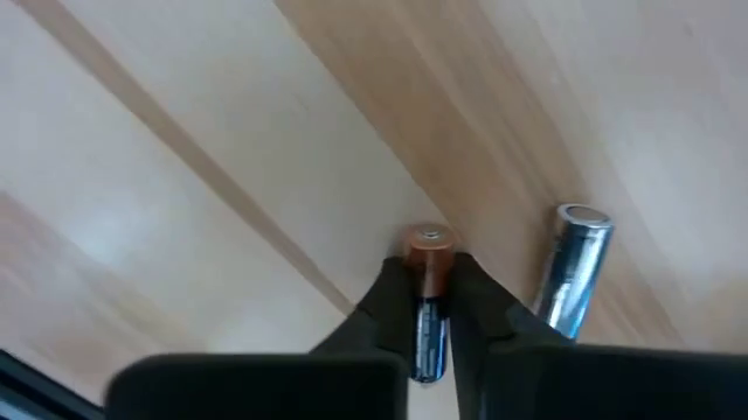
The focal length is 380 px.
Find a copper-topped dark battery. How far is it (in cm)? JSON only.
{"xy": [429, 238], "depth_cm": 9.5}
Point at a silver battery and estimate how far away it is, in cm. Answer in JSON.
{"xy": [582, 228], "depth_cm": 9.0}
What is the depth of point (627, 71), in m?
0.08
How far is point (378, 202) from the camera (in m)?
0.09
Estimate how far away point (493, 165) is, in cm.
9.0
